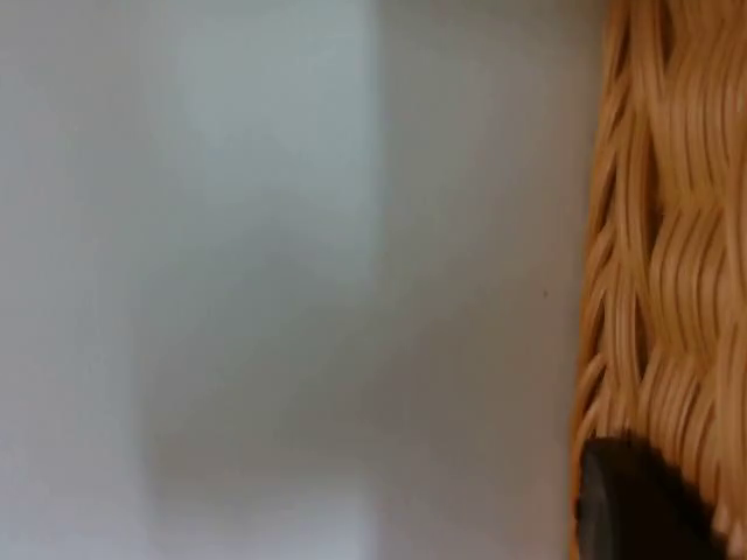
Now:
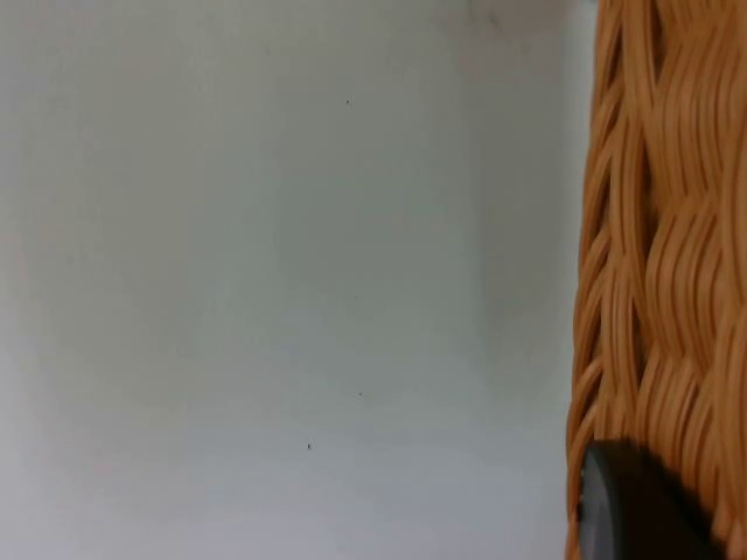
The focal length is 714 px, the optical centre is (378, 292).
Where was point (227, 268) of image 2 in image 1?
out of view
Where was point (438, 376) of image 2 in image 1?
out of view
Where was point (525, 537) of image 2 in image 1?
out of view
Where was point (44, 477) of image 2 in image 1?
out of view
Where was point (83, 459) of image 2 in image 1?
out of view
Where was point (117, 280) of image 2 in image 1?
out of view
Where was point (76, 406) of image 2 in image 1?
out of view
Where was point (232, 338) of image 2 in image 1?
out of view
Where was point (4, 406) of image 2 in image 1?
out of view
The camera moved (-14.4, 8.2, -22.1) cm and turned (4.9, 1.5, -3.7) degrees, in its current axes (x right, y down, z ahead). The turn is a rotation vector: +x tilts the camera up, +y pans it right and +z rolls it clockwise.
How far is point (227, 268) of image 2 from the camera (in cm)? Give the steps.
Match in image 1: out of view, so can't triangulate
Estimated depth: about 26.3 cm
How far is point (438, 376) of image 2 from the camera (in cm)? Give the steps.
Match in image 1: out of view, so can't triangulate
Estimated depth: about 30.4 cm
